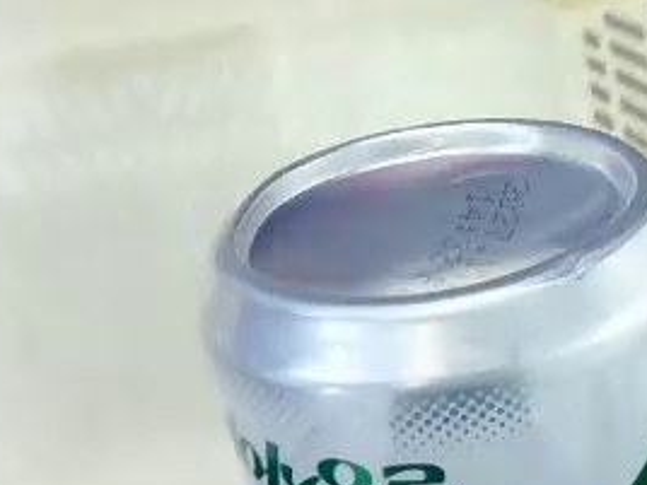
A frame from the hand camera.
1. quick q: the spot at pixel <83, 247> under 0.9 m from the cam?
Yes
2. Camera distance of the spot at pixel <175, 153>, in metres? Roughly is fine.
~0.36 m
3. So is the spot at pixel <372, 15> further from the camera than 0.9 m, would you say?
No
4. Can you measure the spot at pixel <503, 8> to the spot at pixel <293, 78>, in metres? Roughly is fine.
~0.10 m
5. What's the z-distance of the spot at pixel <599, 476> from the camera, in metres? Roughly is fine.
~0.09 m
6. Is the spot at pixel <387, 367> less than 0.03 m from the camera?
No
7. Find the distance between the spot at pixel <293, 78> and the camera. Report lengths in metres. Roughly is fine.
~0.37 m
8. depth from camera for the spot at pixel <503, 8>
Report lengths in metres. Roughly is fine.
~0.38 m
